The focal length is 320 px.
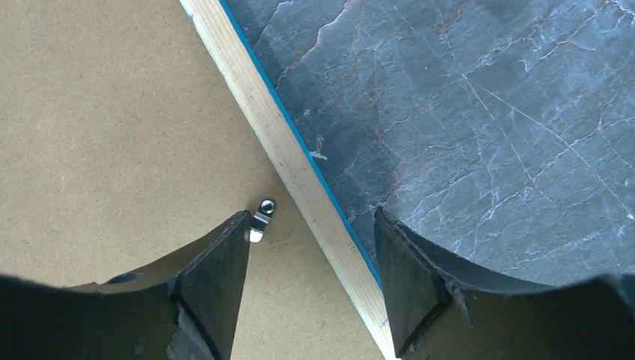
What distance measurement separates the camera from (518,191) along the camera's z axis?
15.6 cm

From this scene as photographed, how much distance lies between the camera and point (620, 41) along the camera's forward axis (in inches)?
5.71

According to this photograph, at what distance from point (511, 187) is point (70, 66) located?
0.220 m

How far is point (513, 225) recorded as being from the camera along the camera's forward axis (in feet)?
0.520

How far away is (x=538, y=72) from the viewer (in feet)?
0.486

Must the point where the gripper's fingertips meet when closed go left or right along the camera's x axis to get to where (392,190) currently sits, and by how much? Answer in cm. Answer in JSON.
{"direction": "right", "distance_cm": 3.9}

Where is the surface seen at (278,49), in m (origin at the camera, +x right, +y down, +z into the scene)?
(-0.017, -0.062, 0.152)

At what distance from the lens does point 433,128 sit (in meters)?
0.154

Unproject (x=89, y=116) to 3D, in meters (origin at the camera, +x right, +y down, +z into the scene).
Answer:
(-0.110, -0.031, 0.156)

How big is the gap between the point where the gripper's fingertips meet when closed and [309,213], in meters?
0.005

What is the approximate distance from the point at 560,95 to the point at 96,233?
23.5cm

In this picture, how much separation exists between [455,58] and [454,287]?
12.1 cm

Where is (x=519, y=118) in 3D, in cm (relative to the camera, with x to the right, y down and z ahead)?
(9.6, -3.0, 15.1)

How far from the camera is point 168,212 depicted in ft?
0.527

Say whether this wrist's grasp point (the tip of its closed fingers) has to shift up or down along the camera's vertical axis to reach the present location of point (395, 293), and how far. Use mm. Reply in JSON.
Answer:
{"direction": "down", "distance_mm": 21}

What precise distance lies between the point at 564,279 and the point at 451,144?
9.0 centimetres

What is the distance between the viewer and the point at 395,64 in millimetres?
150

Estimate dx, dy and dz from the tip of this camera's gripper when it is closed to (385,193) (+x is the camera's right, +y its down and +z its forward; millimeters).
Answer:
(36, -11, 10)

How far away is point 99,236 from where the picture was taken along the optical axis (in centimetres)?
16.3

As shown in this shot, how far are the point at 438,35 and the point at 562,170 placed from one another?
88mm

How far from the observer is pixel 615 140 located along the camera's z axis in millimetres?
151

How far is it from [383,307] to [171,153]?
0.129m
